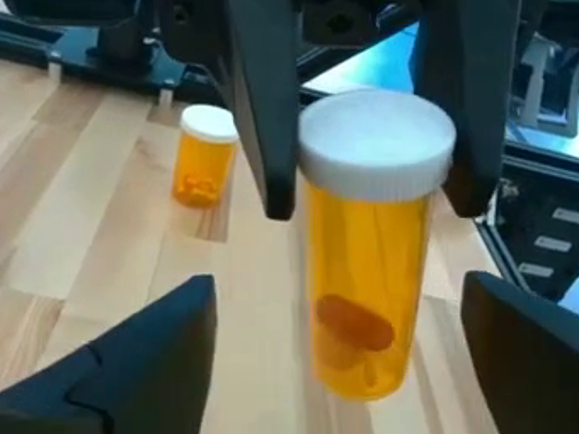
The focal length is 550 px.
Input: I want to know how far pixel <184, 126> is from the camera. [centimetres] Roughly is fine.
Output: 39 centimetres
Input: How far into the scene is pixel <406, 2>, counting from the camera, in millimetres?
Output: 151 millimetres
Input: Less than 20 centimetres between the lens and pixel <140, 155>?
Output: No
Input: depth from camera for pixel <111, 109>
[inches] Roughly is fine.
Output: 20 inches
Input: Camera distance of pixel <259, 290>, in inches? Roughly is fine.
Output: 14 inches
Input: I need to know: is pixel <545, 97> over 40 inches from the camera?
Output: Yes
